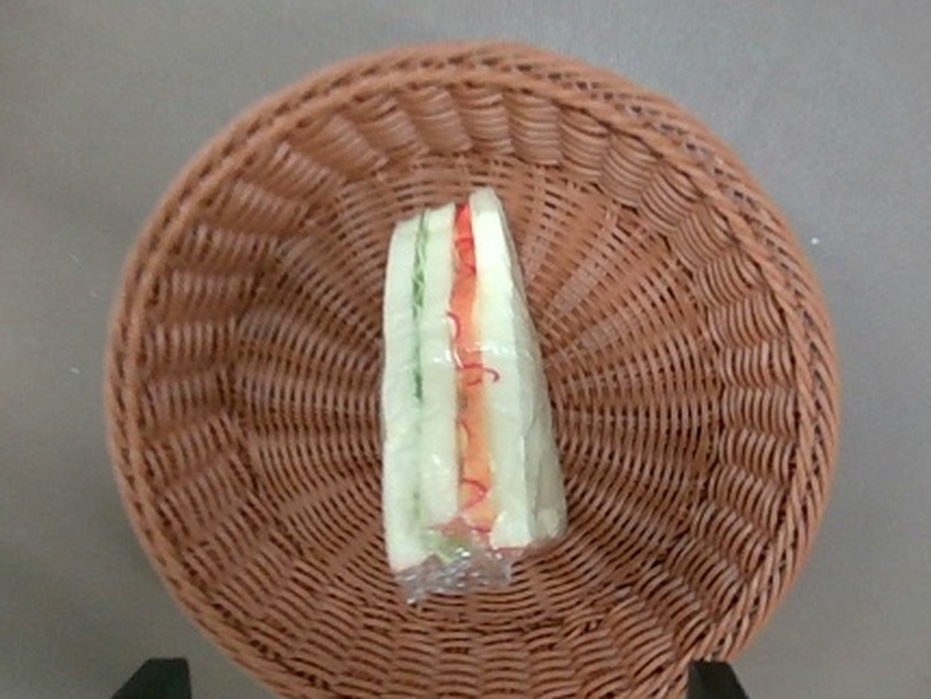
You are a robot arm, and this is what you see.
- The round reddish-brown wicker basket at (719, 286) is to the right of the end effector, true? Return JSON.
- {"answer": true}
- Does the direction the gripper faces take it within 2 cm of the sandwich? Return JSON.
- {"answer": false}
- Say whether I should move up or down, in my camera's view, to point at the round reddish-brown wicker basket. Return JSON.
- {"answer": "up"}
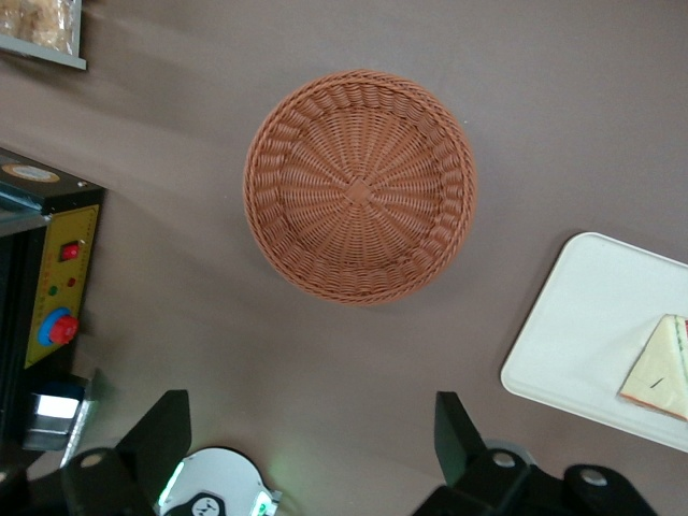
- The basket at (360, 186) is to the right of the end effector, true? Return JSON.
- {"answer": true}
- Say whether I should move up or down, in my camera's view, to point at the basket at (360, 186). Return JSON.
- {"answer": "up"}
